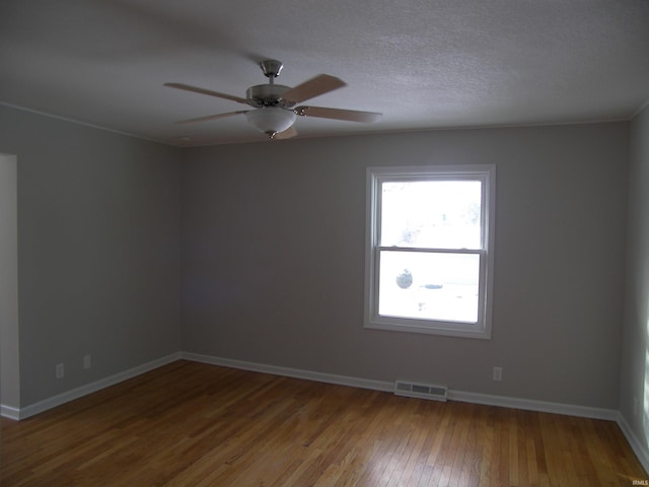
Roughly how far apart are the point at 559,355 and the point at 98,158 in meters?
4.49

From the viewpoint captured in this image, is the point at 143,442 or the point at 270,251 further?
the point at 270,251

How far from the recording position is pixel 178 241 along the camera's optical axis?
529 cm

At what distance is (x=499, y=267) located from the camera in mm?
4023

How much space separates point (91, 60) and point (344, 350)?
3306 millimetres

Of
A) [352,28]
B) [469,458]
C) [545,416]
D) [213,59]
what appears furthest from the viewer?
[545,416]

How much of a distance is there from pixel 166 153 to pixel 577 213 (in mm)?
4157

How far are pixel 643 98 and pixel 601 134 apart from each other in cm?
65

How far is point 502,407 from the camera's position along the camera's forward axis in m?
4.02

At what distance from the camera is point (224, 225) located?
16.6 ft

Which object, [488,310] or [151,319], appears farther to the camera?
[151,319]

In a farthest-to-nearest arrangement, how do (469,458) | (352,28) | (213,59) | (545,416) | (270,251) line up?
(270,251) > (545,416) > (469,458) > (213,59) > (352,28)

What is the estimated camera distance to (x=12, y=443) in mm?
3232

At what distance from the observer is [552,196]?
12.6ft

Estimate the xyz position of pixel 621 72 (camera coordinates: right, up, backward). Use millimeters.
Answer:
(1672, 963, -2551)

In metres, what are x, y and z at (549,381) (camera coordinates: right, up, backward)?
(1.94, -1.20, -3.91)

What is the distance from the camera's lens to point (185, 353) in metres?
5.34

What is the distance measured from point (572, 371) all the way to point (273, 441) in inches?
101

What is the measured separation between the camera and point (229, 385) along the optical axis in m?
4.53

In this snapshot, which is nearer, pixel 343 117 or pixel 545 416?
pixel 343 117

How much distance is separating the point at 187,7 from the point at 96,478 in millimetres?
2753

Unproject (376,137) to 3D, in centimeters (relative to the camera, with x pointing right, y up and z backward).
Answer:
(51, 103, -439)

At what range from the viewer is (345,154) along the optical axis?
177 inches
